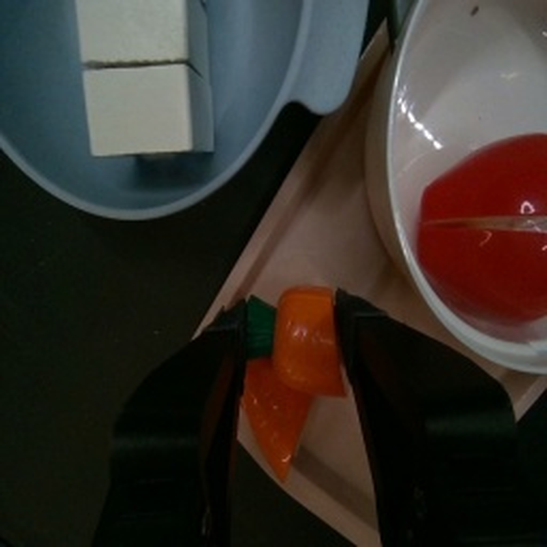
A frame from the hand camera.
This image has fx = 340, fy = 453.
- pixel x=345, y=238 camera range: 17 centimeters
- d(pixel x=530, y=63, pixel x=191, y=99): 15 centimeters
- nearer to lens (pixel x=122, y=41 / pixel x=530, y=63): pixel x=122, y=41
